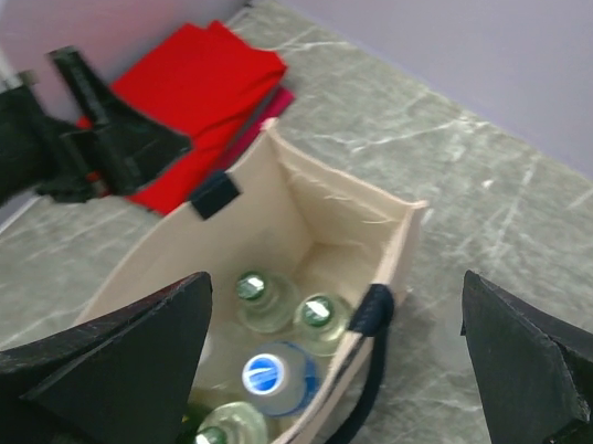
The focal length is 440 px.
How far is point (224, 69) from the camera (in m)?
0.638
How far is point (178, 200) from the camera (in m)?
0.572
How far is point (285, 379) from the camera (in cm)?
32.7
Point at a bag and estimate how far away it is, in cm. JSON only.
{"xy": [283, 213], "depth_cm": 43.5}
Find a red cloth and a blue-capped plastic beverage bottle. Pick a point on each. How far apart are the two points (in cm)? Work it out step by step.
Red cloth: at (202, 82), depth ≈ 63.1 cm
Blue-capped plastic beverage bottle: at (281, 374), depth ≈ 32.3 cm
Difference in the image plane ≈ 36.2 cm
Depth difference = 63.1 - 32.3 = 30.8 cm
Straight-line distance = √(difference in the image plane² + depth difference²) = √(36.2² + 30.8²) = 47.5 cm
